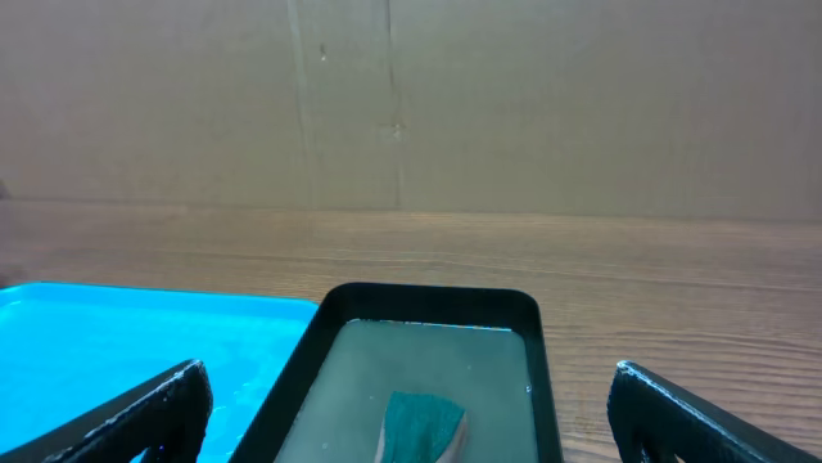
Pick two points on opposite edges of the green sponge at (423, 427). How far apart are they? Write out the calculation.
Physical span ~ 5.4 cm
Opposite edges: (383, 427), (465, 427)
Apparent span = 465 - 383 = 82 px
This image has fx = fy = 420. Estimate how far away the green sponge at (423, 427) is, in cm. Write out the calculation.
Depth = focal length * physical span / apparent span = 420 * 5.4 / 82 = 27.7 cm
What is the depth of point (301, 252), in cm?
54.5
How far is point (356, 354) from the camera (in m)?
0.363
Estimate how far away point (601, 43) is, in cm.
50.8
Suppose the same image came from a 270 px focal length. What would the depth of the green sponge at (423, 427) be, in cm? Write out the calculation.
Depth = focal length * physical span / apparent span = 270 * 5.4 / 82 = 17.8 cm
